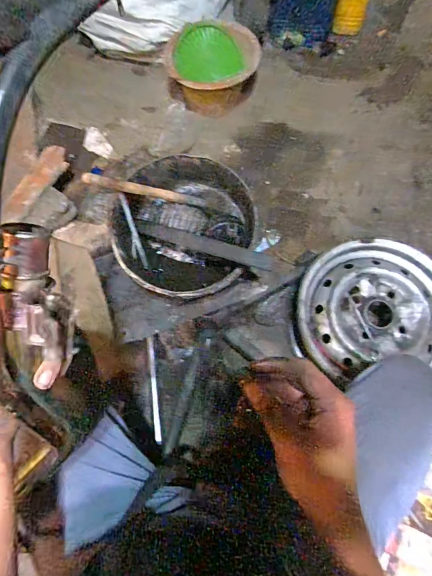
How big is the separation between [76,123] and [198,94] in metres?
0.388

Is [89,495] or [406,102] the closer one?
[89,495]

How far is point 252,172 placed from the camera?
1110mm

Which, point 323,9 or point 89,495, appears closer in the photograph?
point 89,495

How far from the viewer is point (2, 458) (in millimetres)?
315

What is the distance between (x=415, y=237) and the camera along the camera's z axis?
3.521ft

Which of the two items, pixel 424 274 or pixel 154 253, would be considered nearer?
pixel 154 253

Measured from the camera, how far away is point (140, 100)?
44.35 inches

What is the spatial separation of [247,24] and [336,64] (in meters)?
0.327

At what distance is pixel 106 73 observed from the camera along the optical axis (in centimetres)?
116.5

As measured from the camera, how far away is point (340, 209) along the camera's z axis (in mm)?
1067

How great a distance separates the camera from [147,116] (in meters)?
1.120

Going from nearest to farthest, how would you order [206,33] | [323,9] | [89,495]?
[89,495]
[206,33]
[323,9]

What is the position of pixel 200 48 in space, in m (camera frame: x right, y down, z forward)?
(-0.045, -0.676, 1.066)

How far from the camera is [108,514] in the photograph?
1.650 feet

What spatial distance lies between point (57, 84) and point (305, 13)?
0.794 m

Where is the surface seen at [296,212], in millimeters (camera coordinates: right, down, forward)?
(230, -214, 1080)

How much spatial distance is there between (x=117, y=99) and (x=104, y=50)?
0.154 m

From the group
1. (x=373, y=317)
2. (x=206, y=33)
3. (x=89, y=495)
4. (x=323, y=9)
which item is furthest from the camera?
(x=323, y=9)

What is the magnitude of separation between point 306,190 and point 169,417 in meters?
0.705

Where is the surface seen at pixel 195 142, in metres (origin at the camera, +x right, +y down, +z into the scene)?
(-0.062, -0.439, 1.144)

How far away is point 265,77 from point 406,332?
100.5cm

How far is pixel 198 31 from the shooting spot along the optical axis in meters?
1.041
